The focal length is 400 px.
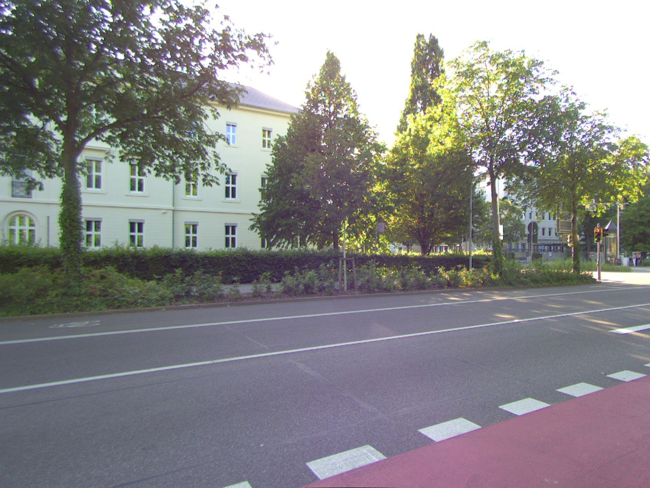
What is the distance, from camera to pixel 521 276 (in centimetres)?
1898

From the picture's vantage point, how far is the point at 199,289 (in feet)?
40.8

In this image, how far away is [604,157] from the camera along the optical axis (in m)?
22.1

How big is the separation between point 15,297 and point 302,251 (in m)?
12.0

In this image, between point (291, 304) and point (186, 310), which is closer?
point (186, 310)

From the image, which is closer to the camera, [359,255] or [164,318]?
[164,318]

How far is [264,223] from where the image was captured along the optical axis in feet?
80.3

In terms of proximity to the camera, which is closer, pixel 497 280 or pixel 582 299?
pixel 582 299

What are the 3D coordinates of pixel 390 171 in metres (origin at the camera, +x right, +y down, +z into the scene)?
(4.07, -4.25, 24.42)

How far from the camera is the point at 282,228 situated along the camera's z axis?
2390cm

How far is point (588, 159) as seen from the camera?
21859 millimetres

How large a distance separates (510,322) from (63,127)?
12136 millimetres

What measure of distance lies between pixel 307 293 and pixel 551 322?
7930 mm

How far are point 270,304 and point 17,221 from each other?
24.7 meters

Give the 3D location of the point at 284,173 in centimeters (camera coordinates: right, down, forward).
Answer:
(-229, -387, 2295)

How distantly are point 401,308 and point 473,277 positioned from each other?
8718 millimetres

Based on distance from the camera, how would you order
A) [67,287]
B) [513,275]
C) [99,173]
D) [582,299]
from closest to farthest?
[67,287] < [582,299] < [513,275] < [99,173]

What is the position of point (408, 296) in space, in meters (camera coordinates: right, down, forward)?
(2.84, 1.70, 13.32)

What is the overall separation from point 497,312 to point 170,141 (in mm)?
9246

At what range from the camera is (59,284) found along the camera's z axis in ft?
36.8

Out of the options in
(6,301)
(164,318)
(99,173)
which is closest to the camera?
(164,318)

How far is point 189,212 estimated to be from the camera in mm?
32260

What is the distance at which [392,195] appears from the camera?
77.3ft
